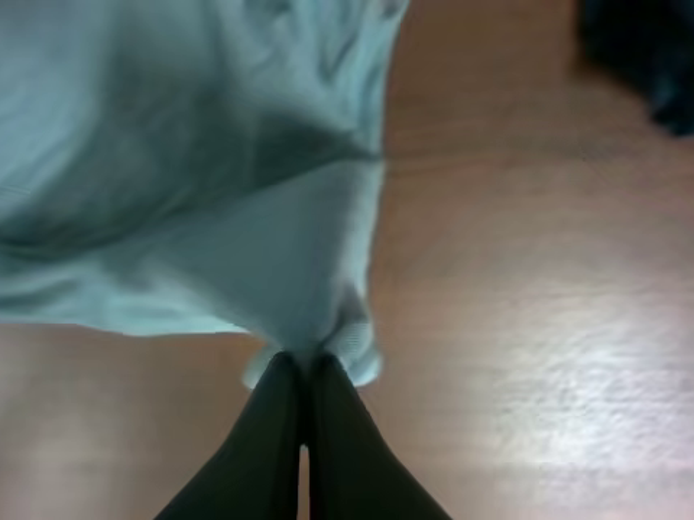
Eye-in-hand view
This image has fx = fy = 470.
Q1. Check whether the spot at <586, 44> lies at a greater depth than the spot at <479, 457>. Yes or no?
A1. No

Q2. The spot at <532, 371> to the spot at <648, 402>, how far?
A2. About 6.9 cm

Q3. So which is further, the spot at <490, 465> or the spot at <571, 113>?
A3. The spot at <490, 465>

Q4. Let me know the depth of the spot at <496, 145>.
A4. About 25.6 cm

